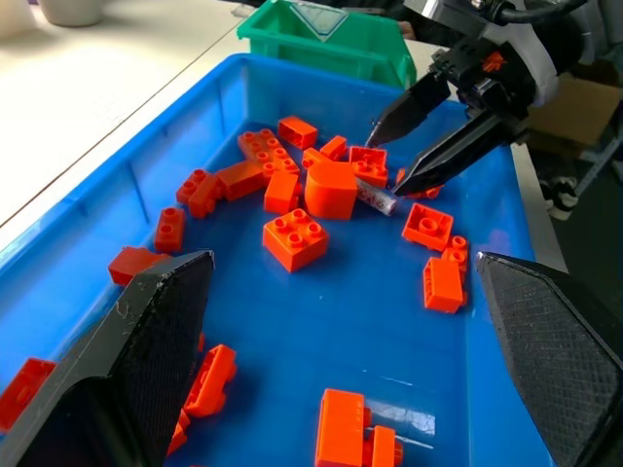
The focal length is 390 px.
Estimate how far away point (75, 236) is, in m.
0.179
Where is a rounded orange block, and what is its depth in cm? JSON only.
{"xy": [332, 184], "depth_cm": 25.3}
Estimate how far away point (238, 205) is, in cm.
26.8
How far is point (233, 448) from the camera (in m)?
0.162
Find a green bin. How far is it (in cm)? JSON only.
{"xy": [355, 57], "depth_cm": 32.3}
